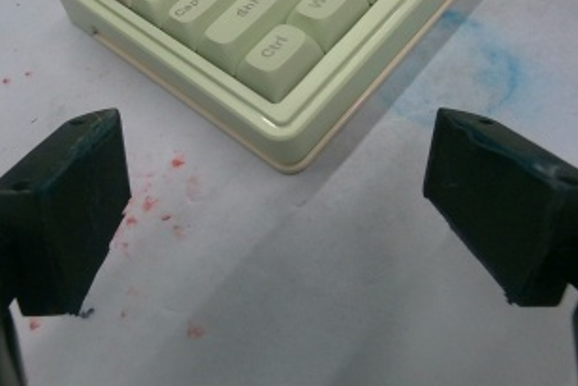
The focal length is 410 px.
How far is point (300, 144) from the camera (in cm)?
12.3
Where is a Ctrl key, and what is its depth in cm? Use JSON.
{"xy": [277, 64], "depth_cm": 12.0}
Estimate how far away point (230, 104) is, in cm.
12.7
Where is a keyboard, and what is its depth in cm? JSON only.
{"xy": [268, 23], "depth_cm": 13.1}
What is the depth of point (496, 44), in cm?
13.7
